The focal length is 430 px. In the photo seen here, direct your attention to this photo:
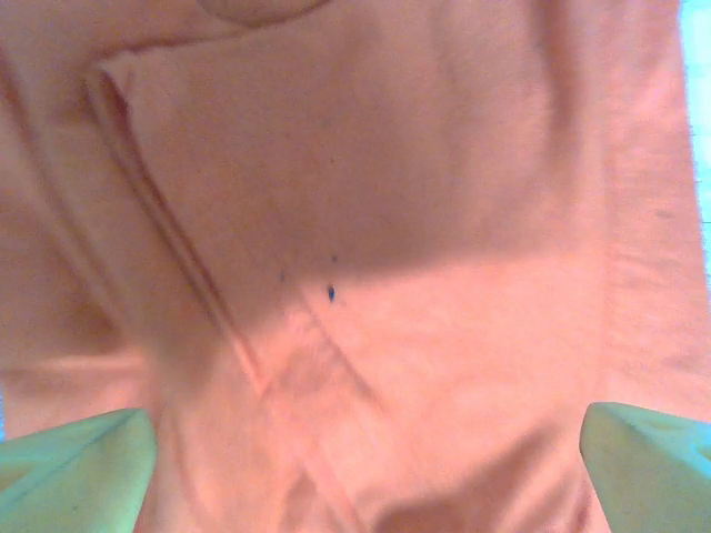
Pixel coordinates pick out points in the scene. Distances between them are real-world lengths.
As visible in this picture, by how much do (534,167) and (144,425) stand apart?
0.444ft

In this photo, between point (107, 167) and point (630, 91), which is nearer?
point (107, 167)

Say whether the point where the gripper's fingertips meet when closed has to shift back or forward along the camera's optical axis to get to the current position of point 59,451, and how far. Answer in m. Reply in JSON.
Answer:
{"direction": "back", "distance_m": 0.022}

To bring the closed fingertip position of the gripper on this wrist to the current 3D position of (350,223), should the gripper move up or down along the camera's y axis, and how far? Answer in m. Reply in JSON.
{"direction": "up", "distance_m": 0.048}

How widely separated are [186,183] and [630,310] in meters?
0.157

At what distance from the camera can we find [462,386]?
0.144 meters

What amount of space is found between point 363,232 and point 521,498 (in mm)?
109

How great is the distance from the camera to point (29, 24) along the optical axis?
0.112 meters

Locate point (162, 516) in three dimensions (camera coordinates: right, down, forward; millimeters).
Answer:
(-58, 73, 126)

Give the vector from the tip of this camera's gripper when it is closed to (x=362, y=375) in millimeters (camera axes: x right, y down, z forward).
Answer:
(-1, 0, 42)

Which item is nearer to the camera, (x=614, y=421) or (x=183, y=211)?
(x=614, y=421)

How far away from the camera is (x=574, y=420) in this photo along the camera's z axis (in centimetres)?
15.4

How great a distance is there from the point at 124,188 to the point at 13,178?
2.7 cm

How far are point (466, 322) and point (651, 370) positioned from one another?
78mm

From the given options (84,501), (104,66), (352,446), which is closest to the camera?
(84,501)

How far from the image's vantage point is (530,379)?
0.489 ft

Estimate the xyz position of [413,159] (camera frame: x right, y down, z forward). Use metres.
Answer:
(0.017, -0.034, 0.136)

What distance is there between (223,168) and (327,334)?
58 mm

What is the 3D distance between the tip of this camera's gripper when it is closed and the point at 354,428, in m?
0.046

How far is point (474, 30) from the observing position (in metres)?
0.137

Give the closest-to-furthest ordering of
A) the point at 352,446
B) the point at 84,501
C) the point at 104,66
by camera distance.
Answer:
the point at 84,501 → the point at 104,66 → the point at 352,446

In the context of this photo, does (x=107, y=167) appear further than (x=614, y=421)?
Yes

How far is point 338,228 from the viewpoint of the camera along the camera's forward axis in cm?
13.2

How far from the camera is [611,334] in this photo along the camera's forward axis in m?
0.155

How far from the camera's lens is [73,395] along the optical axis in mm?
119

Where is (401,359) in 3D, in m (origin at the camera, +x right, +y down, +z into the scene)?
(0.014, 0.029, 0.139)

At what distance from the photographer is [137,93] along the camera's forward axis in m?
0.118
